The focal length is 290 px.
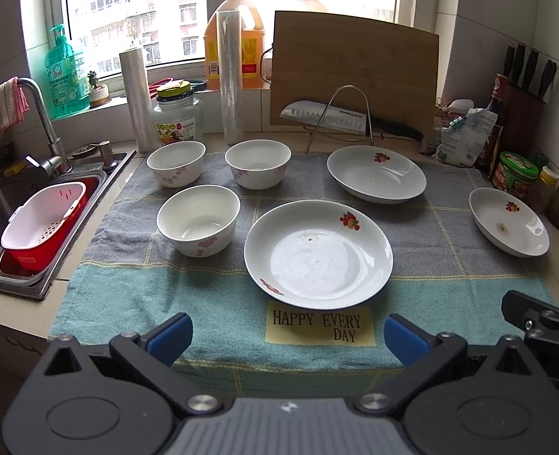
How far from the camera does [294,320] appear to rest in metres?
0.311

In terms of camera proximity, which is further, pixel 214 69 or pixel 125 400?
pixel 214 69

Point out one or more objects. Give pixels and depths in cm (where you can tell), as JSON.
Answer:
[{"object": "wire rack", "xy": [369, 116]}, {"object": "cutting board", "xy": [354, 72], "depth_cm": 52.6}, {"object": "sink", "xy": [0, 202]}]

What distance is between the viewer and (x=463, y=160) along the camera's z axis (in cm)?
56.3

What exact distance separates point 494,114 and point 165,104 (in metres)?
0.706

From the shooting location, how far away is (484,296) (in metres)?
0.326

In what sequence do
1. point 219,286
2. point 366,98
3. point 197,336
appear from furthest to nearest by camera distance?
1. point 366,98
2. point 219,286
3. point 197,336

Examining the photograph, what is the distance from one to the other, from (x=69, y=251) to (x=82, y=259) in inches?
2.03

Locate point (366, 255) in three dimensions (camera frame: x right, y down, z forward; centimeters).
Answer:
(11.3, 3.6, 37.0)

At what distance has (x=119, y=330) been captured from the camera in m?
0.293

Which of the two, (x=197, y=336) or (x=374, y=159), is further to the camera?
(x=374, y=159)

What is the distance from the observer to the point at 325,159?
1.885 feet

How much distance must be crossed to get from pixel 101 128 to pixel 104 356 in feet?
2.564

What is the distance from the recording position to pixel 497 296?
1.061 feet

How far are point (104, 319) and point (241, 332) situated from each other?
0.570 ft

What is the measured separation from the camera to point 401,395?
0.190 ft

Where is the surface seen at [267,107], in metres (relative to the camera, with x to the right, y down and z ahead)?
(-0.030, -0.278, 0.646)

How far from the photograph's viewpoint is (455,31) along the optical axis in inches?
18.82
